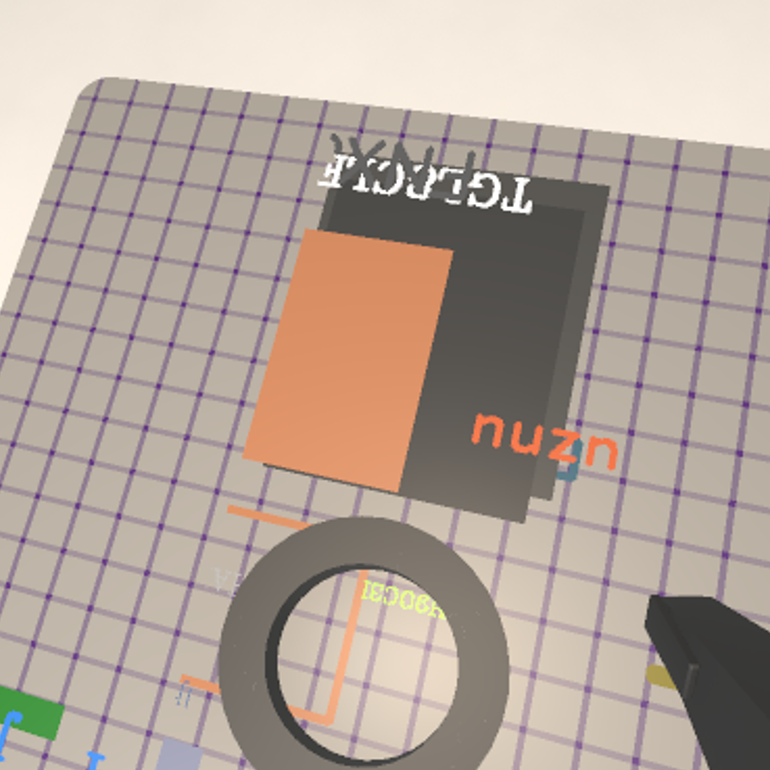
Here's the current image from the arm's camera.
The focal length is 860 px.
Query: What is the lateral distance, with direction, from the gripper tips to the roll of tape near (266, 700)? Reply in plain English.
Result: The side offset from the fingertips to the roll of tape near (266, 700) works out to 1.7 cm to the left.
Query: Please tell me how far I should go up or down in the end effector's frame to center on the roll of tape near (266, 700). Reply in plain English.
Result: In gripper coordinates, the vertical delta from the gripper's pointing axis to the roll of tape near (266, 700) is 17.1 cm down.
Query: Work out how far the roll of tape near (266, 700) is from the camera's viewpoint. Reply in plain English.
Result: The roll of tape near (266, 700) lies at roughly 33.7 cm from the camera.
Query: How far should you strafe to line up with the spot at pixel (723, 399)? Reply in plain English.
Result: Lining my fingers up with the spot at pixel (723, 399) takes a sideways move of 17.4 cm to the right.
